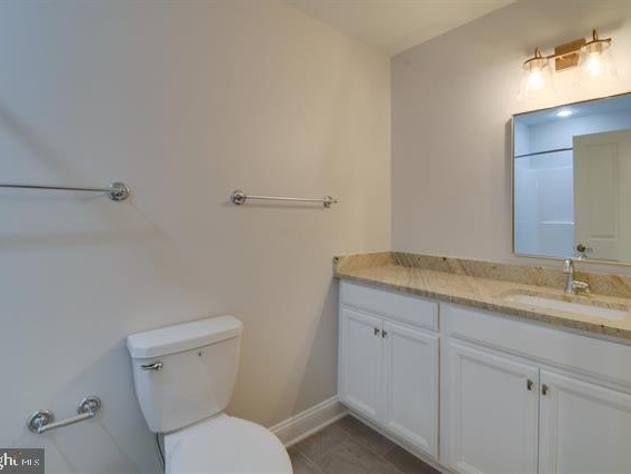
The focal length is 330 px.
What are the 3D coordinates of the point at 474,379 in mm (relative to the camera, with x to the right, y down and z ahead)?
(676, 604, 1382)

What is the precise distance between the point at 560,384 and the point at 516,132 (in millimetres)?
1224

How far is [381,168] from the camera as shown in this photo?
2.27 meters

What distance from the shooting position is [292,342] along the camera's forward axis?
184 centimetres

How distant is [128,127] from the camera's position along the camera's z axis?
1298mm

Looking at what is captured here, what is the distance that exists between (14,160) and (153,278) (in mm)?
592

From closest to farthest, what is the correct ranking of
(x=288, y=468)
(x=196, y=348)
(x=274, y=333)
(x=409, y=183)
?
(x=288, y=468)
(x=196, y=348)
(x=274, y=333)
(x=409, y=183)

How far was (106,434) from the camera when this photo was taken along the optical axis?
1.29m

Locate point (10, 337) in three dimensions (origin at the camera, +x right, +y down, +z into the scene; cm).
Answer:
(-100, 33, 111)

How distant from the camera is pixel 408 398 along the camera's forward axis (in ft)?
5.35

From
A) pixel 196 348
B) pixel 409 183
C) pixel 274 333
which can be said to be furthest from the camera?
pixel 409 183

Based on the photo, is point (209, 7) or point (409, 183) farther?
point (409, 183)

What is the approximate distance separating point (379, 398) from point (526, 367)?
2.63 feet

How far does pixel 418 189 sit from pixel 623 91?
1.06m

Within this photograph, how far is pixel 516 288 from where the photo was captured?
1.61 meters

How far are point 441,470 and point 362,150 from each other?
179 centimetres

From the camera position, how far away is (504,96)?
5.76 feet

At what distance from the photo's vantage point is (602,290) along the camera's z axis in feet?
4.76

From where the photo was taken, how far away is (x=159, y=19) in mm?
1357

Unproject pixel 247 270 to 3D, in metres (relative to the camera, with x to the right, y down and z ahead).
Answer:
(-0.34, 0.17, 1.65)

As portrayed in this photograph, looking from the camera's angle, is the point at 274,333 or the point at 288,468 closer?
the point at 288,468

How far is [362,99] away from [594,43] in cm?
116

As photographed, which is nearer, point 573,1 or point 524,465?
point 524,465
